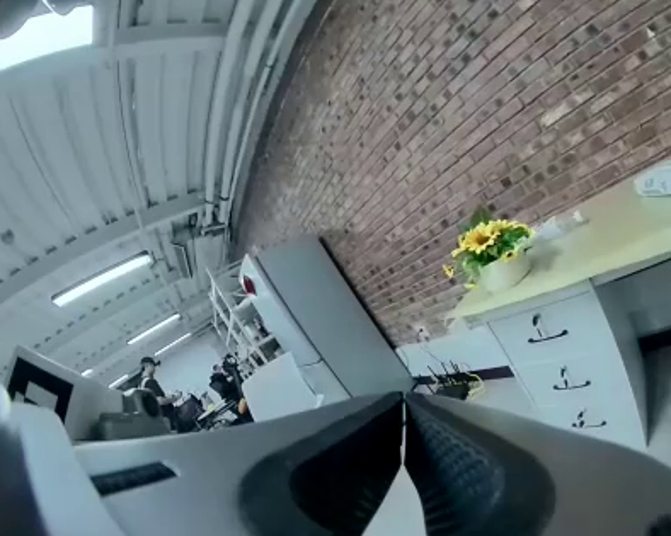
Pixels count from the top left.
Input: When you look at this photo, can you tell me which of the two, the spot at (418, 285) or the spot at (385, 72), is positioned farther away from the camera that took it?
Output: The spot at (418, 285).
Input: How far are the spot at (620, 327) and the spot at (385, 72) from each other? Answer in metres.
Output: 1.47 m.
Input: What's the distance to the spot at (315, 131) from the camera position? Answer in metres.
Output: 1.67 m.
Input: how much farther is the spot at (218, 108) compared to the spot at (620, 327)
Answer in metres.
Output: 1.28 m.
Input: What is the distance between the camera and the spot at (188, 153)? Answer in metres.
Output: 2.49 m.
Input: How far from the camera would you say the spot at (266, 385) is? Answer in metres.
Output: 1.57 m.
